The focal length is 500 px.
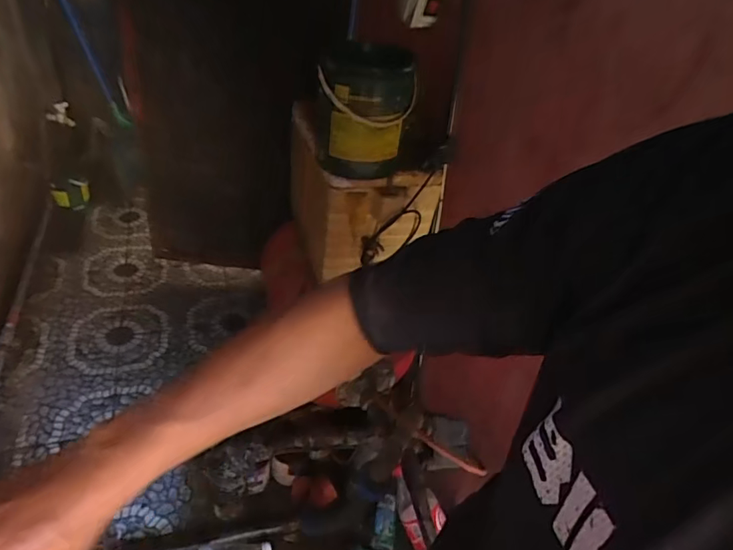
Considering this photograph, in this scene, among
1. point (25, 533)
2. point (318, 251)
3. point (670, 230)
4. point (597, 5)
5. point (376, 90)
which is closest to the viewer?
point (670, 230)

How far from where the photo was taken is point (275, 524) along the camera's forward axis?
142.3 centimetres

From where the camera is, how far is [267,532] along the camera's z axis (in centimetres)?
134.2

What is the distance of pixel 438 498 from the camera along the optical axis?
1.180m

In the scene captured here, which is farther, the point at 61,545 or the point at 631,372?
the point at 61,545

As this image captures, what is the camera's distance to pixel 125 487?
34.0 cm

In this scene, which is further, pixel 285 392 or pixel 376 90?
pixel 376 90

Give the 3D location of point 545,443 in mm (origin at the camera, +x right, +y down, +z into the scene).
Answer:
(90, 86, 264)

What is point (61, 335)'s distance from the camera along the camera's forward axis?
1.766 meters

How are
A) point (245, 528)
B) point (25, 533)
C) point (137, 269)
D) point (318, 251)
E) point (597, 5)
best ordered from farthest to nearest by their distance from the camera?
point (137, 269), point (245, 528), point (318, 251), point (597, 5), point (25, 533)

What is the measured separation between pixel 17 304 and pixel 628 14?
204.4cm

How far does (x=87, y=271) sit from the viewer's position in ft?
6.905

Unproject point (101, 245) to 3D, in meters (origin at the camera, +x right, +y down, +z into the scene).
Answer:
(-1.221, -0.138, 2.246)

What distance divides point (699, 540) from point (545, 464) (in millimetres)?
85

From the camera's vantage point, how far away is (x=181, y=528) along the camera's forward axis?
1337 mm

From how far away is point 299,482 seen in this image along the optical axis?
138.6 cm

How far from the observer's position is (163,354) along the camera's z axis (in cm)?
178.7

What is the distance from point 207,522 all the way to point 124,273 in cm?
117.1

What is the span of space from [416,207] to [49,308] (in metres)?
1.567

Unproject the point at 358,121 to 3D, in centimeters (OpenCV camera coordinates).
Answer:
(-1.4, -26.7, 86.9)

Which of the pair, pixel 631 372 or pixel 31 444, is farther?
pixel 31 444

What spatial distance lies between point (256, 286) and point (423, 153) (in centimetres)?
130.9

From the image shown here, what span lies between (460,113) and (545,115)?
0.160m
